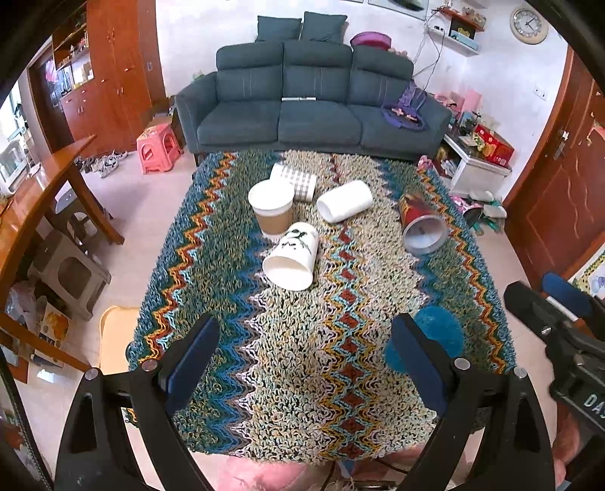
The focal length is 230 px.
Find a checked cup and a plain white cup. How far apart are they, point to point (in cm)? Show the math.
Checked cup: pixel (299, 180), depth ≈ 41.7 cm
Plain white cup: pixel (345, 200), depth ≈ 40.2 cm
Difference in the image plane ≈ 9.2 cm
Depth difference = 41.7 − 40.2 = 1.5 cm
Straight-line distance = √(difference in the image plane² + depth difference²) = √(9.2² + 1.5²) = 9.3 cm
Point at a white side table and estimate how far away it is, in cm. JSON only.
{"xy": [477, 166], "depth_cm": 129.2}
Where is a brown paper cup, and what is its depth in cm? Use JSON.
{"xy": [272, 210], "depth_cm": 33.8}
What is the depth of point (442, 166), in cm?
165.8
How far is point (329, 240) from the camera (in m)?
0.409
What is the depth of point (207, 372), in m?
0.260
